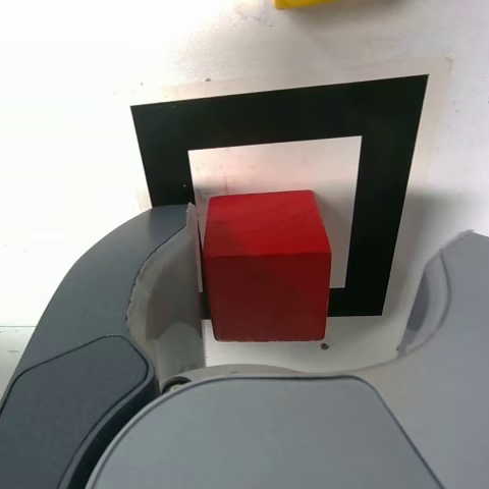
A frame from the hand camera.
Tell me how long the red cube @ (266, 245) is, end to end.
Estimated 0.054 m.
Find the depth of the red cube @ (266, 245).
Roughly 0.123 m.
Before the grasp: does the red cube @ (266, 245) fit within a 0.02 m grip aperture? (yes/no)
no
